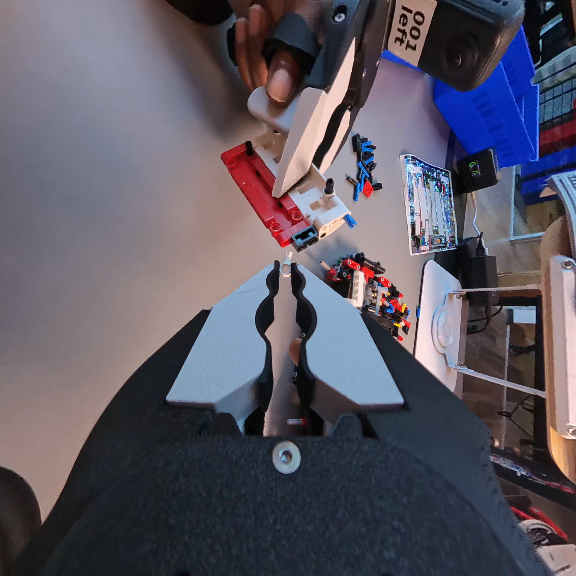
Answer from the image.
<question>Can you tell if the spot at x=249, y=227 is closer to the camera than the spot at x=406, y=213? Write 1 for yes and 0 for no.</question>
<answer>1</answer>
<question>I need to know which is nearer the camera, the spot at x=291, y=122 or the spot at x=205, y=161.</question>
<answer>the spot at x=291, y=122</answer>
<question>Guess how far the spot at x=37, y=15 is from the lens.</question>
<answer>roughly 14.7 centimetres</answer>
